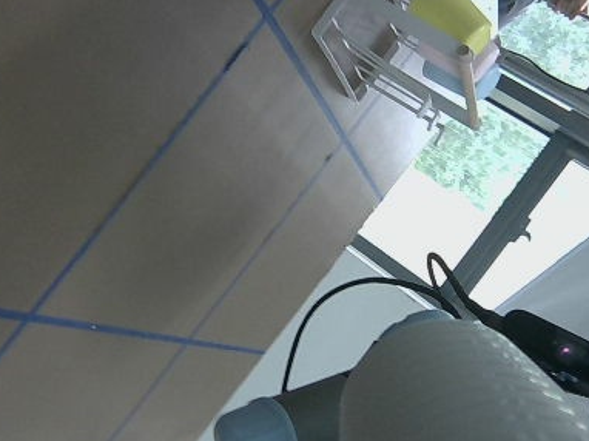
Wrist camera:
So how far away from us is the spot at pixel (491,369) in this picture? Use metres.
~0.182 m.
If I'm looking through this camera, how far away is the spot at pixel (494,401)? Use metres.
~0.164 m.
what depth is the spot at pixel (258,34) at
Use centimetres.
~72.9 cm.
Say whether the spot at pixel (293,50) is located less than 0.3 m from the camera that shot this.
No.
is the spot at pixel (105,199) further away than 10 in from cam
Yes.
